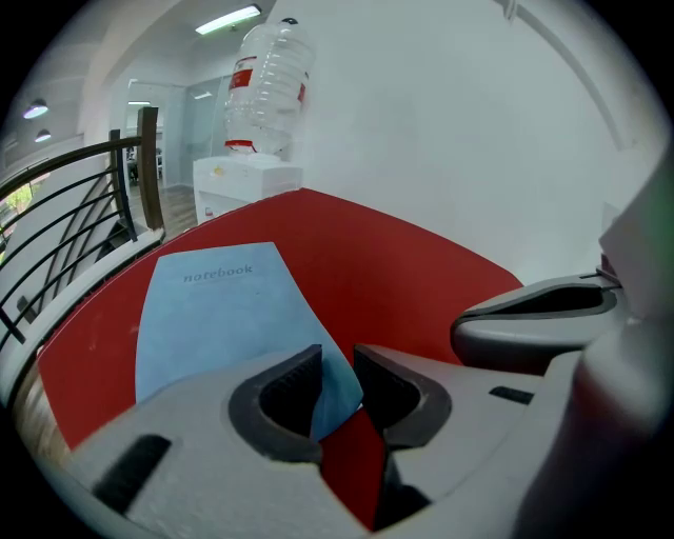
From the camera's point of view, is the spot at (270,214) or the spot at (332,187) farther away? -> the spot at (332,187)
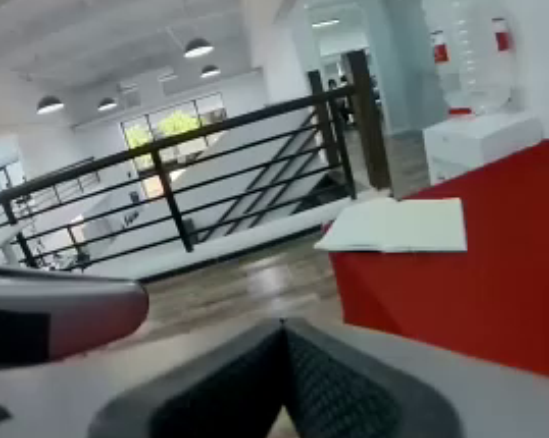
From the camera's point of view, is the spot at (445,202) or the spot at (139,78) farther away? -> the spot at (139,78)
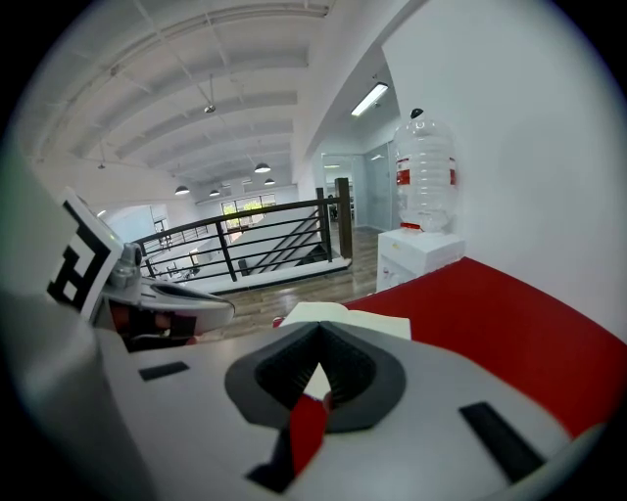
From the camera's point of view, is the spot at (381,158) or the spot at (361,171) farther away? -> the spot at (361,171)
